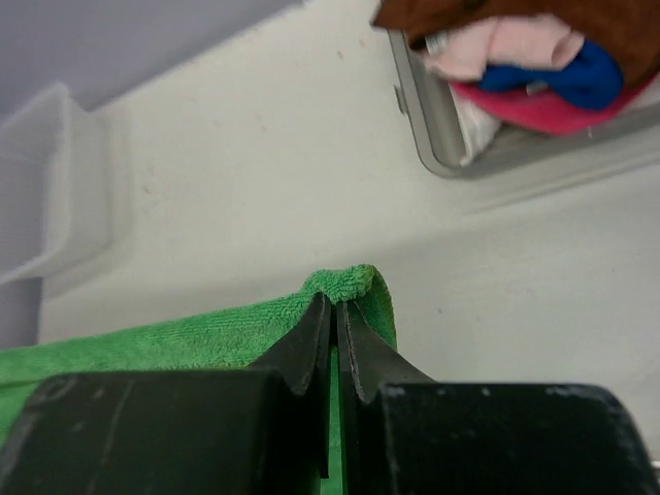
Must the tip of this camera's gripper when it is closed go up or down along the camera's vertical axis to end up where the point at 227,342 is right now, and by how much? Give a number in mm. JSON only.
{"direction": "down", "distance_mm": 23}

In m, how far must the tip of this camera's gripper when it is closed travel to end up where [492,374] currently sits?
0.35

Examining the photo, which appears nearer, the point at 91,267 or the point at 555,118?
the point at 555,118

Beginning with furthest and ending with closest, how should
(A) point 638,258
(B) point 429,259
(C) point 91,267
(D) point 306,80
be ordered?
1. (C) point 91,267
2. (D) point 306,80
3. (B) point 429,259
4. (A) point 638,258

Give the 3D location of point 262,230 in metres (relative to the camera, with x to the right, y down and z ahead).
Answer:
(-0.114, -0.035, 0.609)

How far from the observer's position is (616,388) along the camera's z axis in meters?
0.39

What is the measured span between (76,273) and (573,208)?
0.84 meters

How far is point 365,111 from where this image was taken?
57.1 cm

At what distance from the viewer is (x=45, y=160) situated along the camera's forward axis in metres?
0.90

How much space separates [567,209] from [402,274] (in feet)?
0.64

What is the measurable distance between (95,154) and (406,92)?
2.094 feet

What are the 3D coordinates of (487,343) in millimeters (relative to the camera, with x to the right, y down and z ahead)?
(165, 99, 447)

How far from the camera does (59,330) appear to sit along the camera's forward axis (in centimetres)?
77.2

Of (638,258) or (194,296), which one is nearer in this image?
(638,258)

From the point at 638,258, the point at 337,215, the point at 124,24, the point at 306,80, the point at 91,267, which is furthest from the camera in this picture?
the point at 91,267

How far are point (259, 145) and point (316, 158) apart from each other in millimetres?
110

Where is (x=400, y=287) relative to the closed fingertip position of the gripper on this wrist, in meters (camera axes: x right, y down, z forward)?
(0.078, 0.023, 0.352)

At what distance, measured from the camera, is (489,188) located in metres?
0.48

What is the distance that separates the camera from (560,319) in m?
0.42

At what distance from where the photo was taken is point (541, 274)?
0.44 meters

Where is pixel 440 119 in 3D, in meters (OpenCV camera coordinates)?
(0.130, -0.171, 0.512)

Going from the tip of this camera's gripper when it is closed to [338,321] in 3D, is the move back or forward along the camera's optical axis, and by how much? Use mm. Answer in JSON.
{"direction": "back", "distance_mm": 34}

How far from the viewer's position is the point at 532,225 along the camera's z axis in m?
0.45

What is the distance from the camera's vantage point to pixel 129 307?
0.70 m

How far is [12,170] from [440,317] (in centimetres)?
91.7

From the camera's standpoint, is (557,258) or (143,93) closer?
(557,258)

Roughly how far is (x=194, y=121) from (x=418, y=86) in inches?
16.67
